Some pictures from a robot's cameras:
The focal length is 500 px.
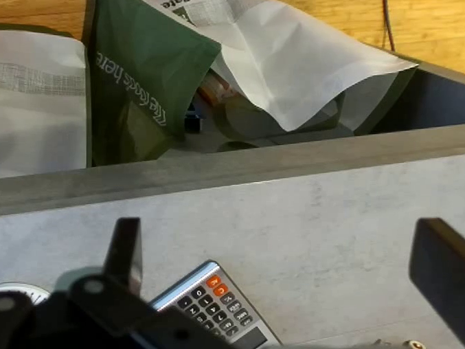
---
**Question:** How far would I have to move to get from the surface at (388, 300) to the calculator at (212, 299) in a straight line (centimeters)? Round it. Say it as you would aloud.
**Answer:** twenty-three centimetres

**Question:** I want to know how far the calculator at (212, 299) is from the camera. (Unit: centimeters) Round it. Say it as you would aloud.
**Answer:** fifty-one centimetres

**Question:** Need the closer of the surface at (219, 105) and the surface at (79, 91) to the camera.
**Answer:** the surface at (79, 91)

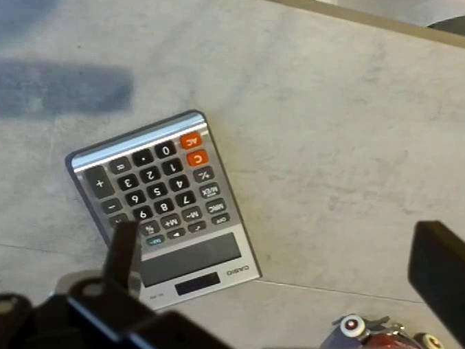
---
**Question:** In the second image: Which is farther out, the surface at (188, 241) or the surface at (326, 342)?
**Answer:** the surface at (326, 342)

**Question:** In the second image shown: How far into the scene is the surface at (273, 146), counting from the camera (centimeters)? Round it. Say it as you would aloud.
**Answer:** thirty-seven centimetres

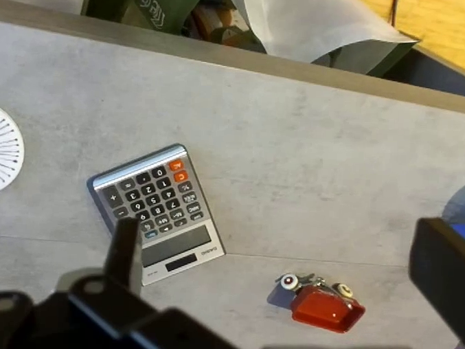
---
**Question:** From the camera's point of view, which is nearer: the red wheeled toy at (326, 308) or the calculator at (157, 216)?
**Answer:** the calculator

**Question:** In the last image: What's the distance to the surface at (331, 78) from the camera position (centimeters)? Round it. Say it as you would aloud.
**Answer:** fifty-four centimetres

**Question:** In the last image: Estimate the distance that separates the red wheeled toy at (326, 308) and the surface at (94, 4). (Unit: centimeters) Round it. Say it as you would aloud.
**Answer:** sixty-nine centimetres

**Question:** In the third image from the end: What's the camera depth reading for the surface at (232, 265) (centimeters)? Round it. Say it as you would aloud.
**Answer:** fifty-one centimetres

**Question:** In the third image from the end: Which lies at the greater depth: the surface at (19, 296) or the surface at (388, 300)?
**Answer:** the surface at (388, 300)

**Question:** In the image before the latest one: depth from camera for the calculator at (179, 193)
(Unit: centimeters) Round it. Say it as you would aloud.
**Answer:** thirty-seven centimetres

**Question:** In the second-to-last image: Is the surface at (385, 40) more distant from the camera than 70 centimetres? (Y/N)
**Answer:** N

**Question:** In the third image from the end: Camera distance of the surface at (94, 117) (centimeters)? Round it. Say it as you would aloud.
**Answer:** ninety-six centimetres

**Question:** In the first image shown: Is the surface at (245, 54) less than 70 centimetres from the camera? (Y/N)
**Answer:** N

